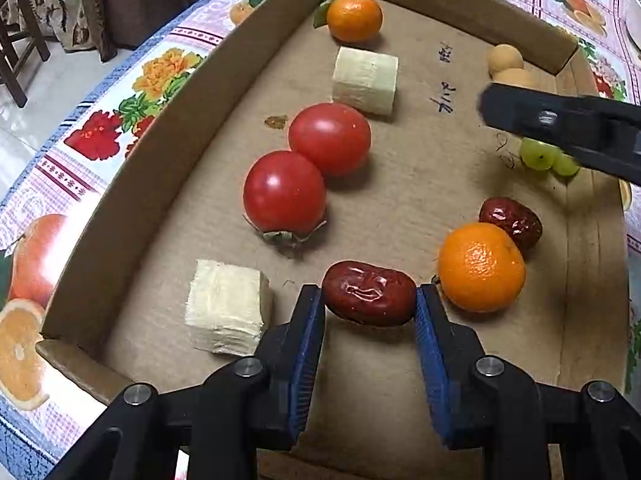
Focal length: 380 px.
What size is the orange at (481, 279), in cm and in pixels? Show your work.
Physical size ≈ 3.4 cm
Edges: (481, 222), (481, 312)
Size in pixels = 312 − 222 = 90 px
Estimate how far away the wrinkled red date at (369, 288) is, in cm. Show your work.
Physical size ≈ 1.9 cm
Edges: (361, 323), (376, 266)
Size in pixels = √((376 − 361)² + (323 − 266)²) = 59 px
Distance from the camera = focal length × physical size ÷ size in pixels = 380 × 1.9 ÷ 59 = 12.2 cm
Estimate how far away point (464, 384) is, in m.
0.074
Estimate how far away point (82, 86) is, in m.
1.101
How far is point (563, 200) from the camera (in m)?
0.197
